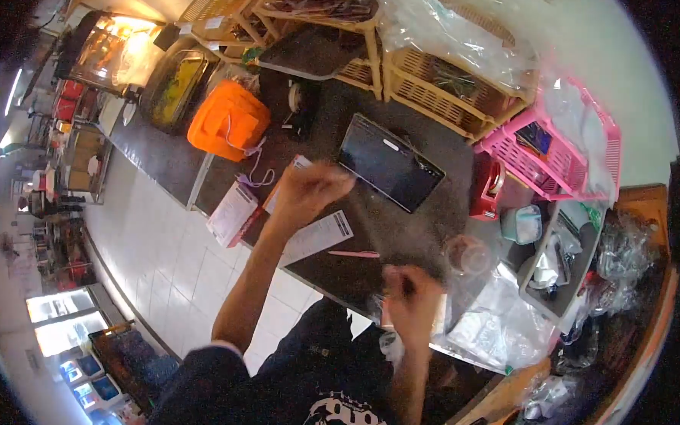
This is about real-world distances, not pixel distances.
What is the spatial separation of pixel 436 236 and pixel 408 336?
1.292 feet

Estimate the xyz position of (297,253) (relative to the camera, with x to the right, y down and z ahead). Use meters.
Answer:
(-0.124, 0.120, 0.677)

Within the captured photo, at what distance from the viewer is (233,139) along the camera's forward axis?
57.3cm

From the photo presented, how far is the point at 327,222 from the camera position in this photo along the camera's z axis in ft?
2.149

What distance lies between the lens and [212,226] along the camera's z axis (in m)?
0.636

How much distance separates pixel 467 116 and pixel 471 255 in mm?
411

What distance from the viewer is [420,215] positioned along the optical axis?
0.626 m

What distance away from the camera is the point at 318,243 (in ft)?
2.169

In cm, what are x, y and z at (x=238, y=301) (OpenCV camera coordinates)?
(-15.7, 14.0, 32.1)

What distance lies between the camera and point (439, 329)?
492mm

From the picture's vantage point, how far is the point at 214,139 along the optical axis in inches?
21.16

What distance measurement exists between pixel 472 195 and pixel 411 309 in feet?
1.412

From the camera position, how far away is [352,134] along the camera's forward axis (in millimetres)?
620

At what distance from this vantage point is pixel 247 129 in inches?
22.43

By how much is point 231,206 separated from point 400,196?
48.1 cm

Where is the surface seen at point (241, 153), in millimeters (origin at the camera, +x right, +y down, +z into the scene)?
(-281, -171, 616)

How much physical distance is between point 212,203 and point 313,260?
400 mm
